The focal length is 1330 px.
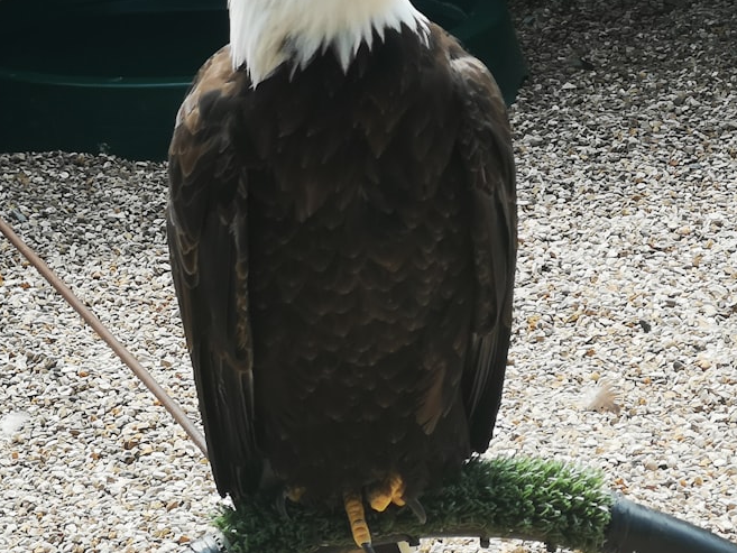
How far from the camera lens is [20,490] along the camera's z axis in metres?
2.56

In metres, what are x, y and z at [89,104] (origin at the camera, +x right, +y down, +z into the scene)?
(-0.80, -0.49, 3.80)

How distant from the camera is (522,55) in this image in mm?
4281

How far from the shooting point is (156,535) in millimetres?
2401

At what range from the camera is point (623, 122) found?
12.5 ft

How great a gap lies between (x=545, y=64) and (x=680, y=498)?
2191 mm

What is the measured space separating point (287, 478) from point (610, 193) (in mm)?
2008

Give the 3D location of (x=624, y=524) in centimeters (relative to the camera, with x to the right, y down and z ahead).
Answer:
(28, 27, 143)

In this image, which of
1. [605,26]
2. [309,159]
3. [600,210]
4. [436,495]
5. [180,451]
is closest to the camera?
[309,159]

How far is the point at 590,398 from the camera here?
8.76 ft

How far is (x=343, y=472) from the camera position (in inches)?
63.0

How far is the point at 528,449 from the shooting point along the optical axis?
2.55 meters

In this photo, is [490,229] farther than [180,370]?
No

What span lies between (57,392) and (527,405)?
3.28ft

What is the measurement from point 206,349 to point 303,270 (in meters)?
0.19

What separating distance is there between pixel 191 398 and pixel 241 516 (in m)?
1.25

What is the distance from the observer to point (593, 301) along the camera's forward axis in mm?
2999

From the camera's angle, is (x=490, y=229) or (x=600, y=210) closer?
(x=490, y=229)

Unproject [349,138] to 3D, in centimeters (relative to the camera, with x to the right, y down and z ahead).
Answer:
(-2, -14, 137)

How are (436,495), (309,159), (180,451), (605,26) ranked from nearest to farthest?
1. (309,159)
2. (436,495)
3. (180,451)
4. (605,26)

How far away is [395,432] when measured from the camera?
1585mm

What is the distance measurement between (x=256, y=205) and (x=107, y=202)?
2.29 meters

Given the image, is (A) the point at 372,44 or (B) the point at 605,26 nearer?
(A) the point at 372,44
